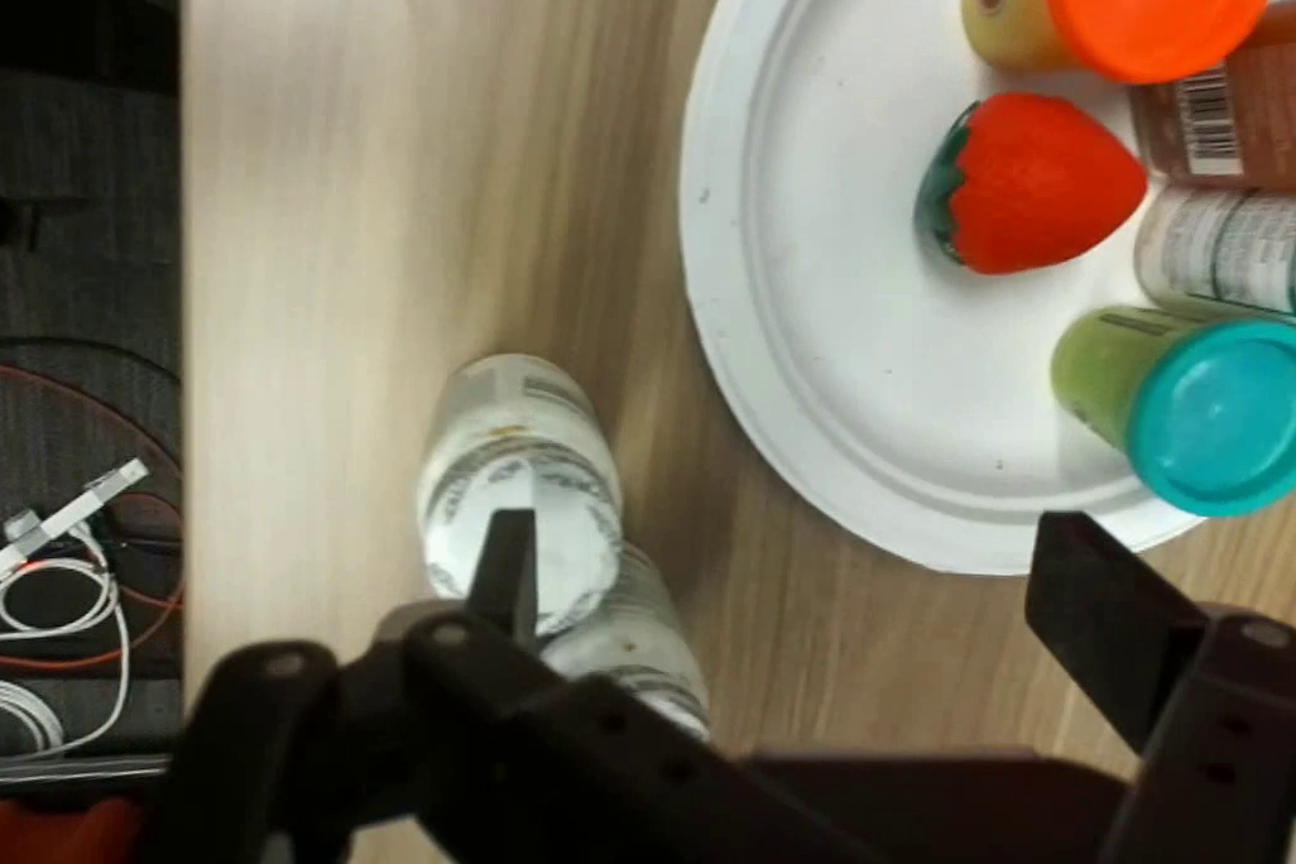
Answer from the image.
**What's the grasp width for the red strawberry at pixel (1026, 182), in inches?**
1.6 inches

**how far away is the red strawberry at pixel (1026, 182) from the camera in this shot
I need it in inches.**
8.5 inches

